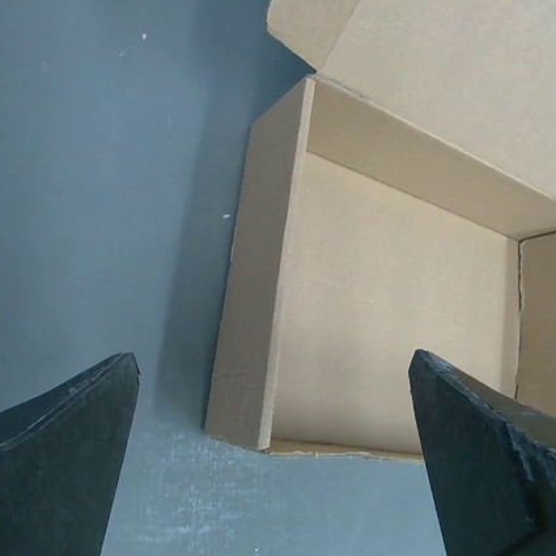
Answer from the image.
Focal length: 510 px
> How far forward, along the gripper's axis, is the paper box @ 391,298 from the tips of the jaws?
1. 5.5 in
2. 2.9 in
1
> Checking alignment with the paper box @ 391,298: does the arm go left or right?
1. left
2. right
2
